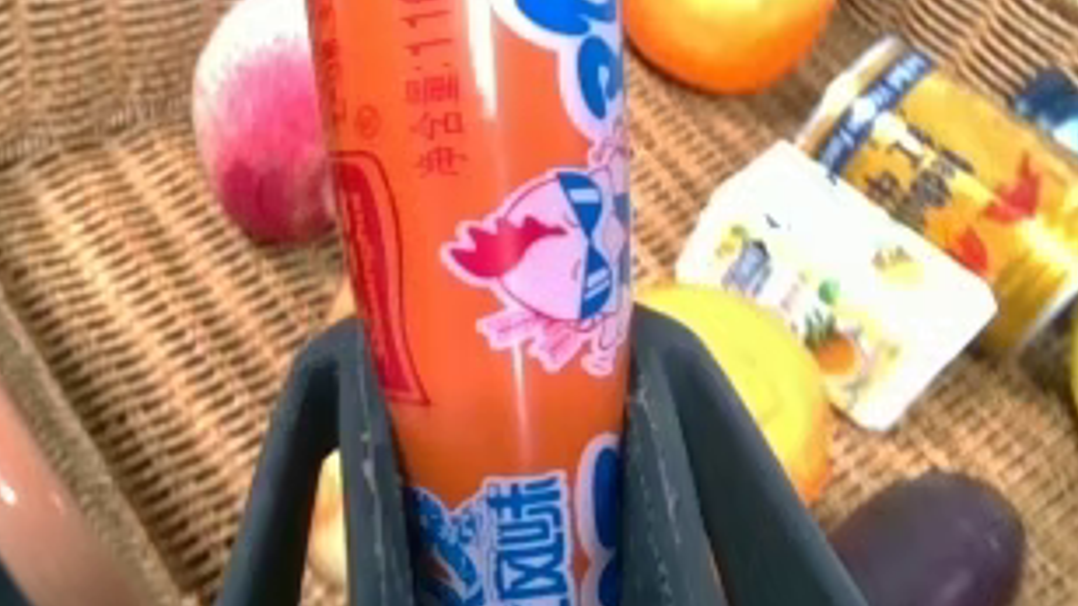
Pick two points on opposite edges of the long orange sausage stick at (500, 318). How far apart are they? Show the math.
Real span: about 2.4 cm
Edges: (369, 332), (631, 306)
Span in the image = sqrt((631 - 369)^2 + (332 - 306)^2) = 263 px
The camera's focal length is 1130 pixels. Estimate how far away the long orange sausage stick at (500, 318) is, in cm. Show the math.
Distance = focal length * real span / span in the image = 1130 * 2.4 / 263 = 10.3 cm
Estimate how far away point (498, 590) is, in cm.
10.6
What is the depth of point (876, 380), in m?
0.32
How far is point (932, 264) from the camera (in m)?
0.33
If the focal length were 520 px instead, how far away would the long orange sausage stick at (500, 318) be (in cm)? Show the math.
Distance = focal length * real span / span in the image = 520 * 2.4 / 263 = 4.7 cm
